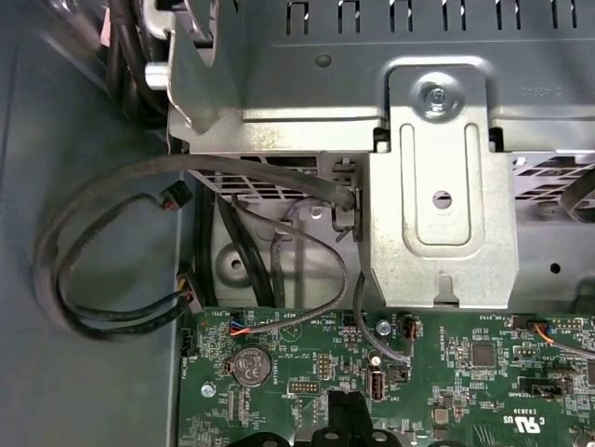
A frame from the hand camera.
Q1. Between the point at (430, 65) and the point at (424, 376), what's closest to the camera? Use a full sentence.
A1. Comparing the point at (430, 65) and the point at (424, 376), the smaller distance from the camera belongs to the point at (430, 65).

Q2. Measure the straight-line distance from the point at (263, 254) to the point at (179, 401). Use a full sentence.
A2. The estimated distance from the point at (179, 401) to the point at (263, 254) is 0.092 meters.

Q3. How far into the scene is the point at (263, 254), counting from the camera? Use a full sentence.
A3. The distance from the camera to the point at (263, 254) is 0.215 meters.

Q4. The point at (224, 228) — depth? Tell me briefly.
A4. The point at (224, 228) is at a depth of 0.213 meters.

